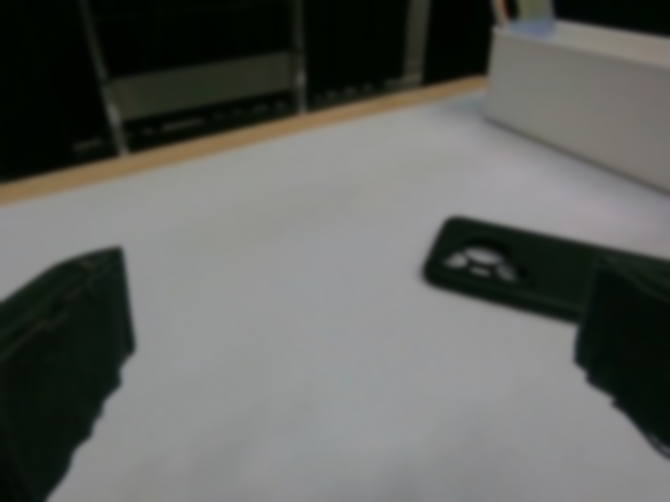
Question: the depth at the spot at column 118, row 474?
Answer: The range from the camera to the spot at column 118, row 474 is 18.4 cm.

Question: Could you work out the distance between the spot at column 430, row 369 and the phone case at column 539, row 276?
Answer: The distance from the spot at column 430, row 369 to the phone case at column 539, row 276 is 9.9 cm.

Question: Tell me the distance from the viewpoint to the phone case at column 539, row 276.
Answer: The distance from the camera to the phone case at column 539, row 276 is 28.1 cm.

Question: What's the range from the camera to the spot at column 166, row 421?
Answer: Looking through the camera, the spot at column 166, row 421 is about 20.5 cm away.

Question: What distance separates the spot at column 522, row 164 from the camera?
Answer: Relative to the camera, the spot at column 522, row 164 sits at a depth of 43.1 cm.

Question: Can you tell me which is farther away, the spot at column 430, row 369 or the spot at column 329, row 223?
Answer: Between the spot at column 430, row 369 and the spot at column 329, row 223, the greater distance from the camera belongs to the spot at column 329, row 223.

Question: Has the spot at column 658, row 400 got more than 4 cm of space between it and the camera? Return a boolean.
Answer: true

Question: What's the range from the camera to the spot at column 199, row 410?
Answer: In this image, the depth of the spot at column 199, row 410 is roughly 21.0 cm.

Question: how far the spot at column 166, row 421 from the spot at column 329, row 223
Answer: Measured in 3D, the distance from the spot at column 166, row 421 to the spot at column 329, row 223 is 18.7 cm.

